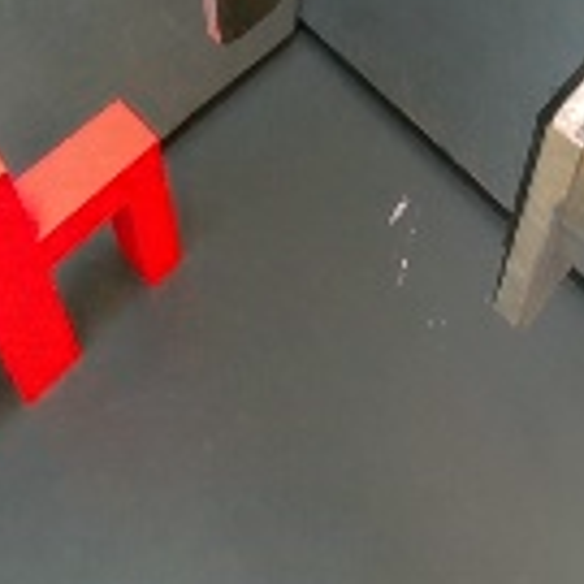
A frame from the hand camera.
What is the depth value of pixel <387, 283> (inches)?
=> 13.9
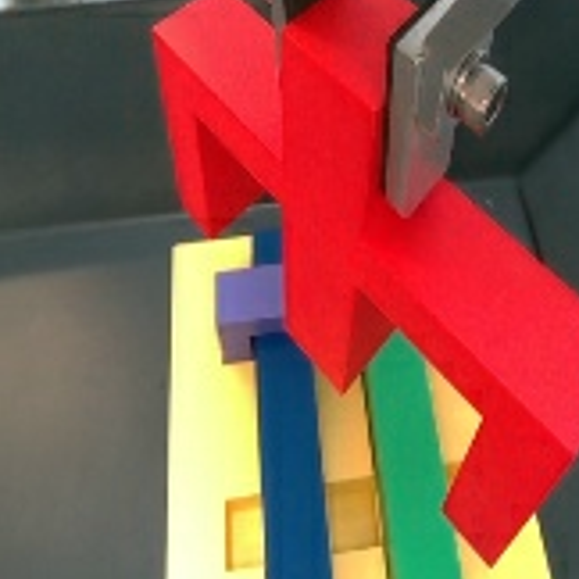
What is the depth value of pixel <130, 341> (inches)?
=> 18.4
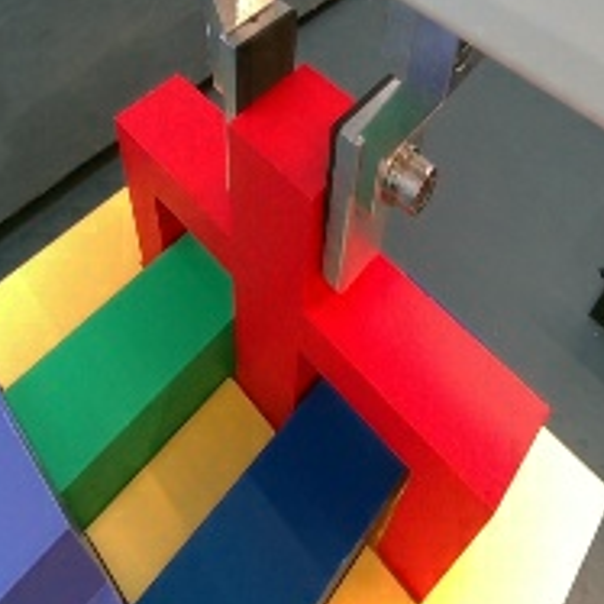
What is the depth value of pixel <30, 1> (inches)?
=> 11.7
